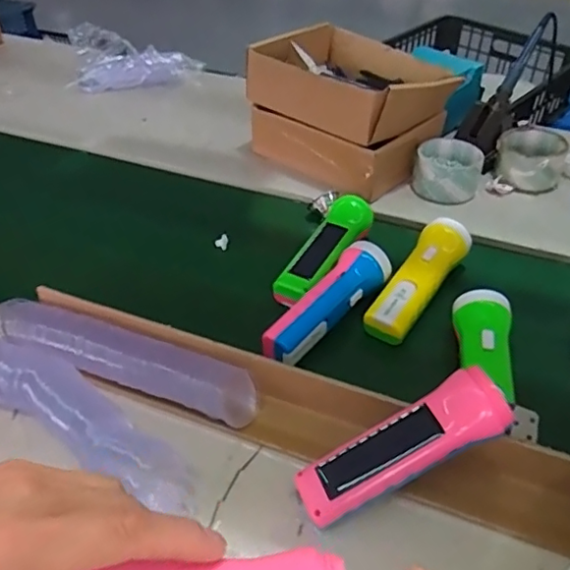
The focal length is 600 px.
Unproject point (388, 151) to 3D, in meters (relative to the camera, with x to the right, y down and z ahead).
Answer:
(0.128, -0.164, 0.736)

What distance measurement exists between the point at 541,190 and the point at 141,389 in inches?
22.42

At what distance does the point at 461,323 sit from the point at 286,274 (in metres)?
0.180

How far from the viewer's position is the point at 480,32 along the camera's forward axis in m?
1.650

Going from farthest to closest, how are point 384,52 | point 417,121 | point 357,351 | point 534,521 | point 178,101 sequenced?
point 178,101 > point 384,52 > point 417,121 > point 357,351 > point 534,521

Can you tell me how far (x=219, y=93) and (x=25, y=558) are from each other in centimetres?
92.7

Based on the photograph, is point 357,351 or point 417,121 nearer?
point 357,351

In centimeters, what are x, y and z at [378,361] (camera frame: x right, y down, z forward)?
(9.5, 7.7, 60.3)

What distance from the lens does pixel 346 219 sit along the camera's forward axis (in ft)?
2.223

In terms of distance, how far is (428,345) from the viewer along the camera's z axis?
600 millimetres

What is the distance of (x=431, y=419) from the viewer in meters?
0.423

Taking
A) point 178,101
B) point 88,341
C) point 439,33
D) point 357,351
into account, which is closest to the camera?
point 88,341

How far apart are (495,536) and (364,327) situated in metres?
0.227

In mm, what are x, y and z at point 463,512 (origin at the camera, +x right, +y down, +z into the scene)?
(133, 170, 447)

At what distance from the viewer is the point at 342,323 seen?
0.606 metres

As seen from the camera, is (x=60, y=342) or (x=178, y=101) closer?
(x=60, y=342)

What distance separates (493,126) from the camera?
843 millimetres

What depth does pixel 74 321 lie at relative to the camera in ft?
1.739

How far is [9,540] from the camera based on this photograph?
193 millimetres

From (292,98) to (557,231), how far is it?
0.365 meters

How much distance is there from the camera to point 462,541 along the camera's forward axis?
0.431 meters

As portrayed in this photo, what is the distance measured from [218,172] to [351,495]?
0.532m

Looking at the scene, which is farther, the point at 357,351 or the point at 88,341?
the point at 357,351
